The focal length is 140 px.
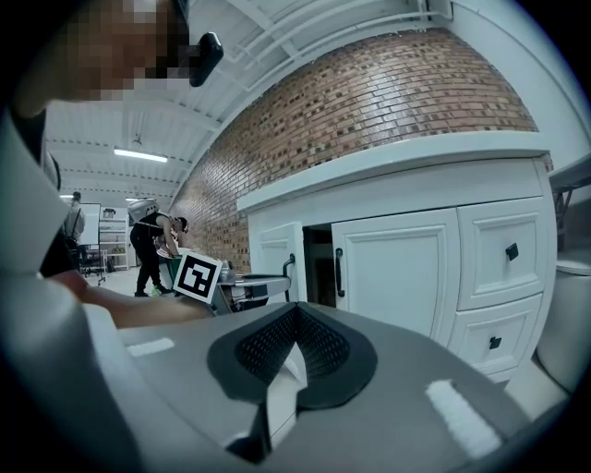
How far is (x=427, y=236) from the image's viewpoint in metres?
0.222

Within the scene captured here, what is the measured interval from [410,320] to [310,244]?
316 millimetres

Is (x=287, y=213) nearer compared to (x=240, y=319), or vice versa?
(x=240, y=319)

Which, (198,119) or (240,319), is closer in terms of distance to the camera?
(240,319)

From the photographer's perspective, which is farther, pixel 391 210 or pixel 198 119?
pixel 198 119

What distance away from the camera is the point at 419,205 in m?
0.229

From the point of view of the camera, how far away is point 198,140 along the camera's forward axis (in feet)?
7.544

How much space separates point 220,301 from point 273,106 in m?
1.672

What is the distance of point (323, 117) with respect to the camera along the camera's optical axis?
0.811 m

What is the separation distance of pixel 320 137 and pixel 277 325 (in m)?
1.063

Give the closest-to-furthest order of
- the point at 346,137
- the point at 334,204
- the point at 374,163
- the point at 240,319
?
1. the point at 240,319
2. the point at 374,163
3. the point at 334,204
4. the point at 346,137

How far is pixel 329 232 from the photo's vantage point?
361mm

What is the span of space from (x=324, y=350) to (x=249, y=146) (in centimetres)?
168.1

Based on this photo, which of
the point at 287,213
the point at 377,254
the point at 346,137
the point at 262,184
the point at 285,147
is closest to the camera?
the point at 377,254

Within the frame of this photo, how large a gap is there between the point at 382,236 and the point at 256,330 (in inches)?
11.80

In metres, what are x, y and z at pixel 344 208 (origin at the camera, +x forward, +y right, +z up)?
(0.323, 0.116, 0.065)

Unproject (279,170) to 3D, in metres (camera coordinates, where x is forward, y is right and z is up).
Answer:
(1.053, -0.138, 0.519)

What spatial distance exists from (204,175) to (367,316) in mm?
2859

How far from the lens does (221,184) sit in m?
1.669

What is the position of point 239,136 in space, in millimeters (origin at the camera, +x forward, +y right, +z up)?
(1436, -701, 1219)

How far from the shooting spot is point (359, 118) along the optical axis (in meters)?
0.671

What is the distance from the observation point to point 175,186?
370.6cm

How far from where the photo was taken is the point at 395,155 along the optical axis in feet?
0.721
